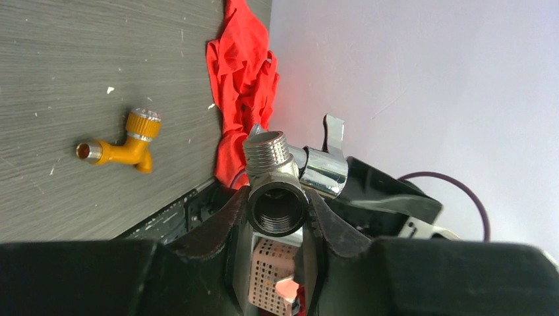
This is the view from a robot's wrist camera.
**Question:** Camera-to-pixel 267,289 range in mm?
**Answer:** 964 millimeters

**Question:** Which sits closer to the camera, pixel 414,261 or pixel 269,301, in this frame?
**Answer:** Pixel 414,261

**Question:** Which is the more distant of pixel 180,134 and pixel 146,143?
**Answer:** Pixel 180,134

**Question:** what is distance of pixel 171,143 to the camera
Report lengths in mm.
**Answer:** 448 millimeters

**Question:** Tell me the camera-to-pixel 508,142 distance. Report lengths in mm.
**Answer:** 684 millimeters

